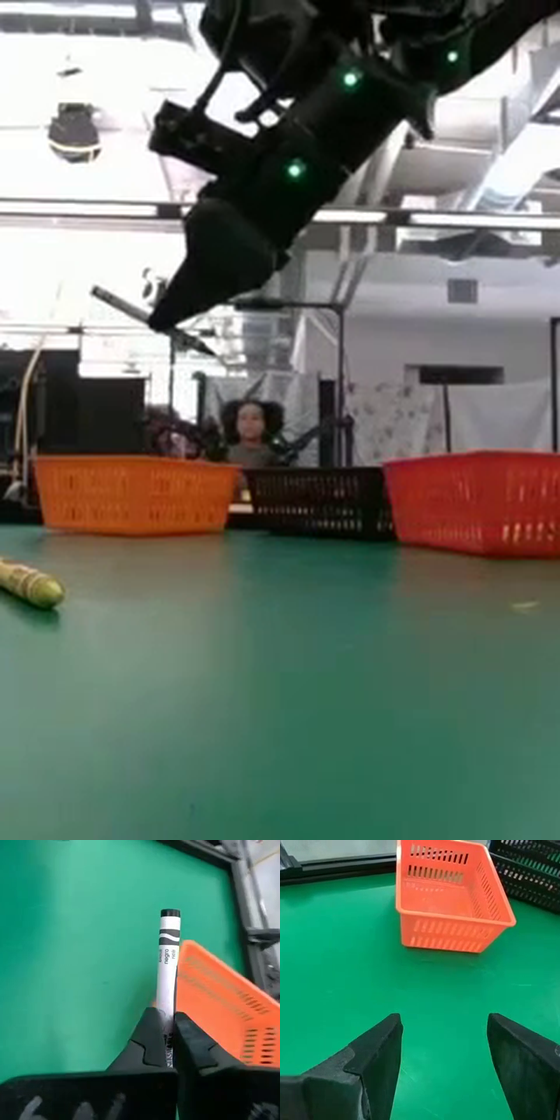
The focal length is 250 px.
For alignment with the black tray located at (x=544, y=875), would you move the gripper left or right?
=> Going by the photo, right.
Determine the axial distance between the fingertips and the black tray located at (x=544, y=875). In m, please.
=> Approx. 0.244 meters.
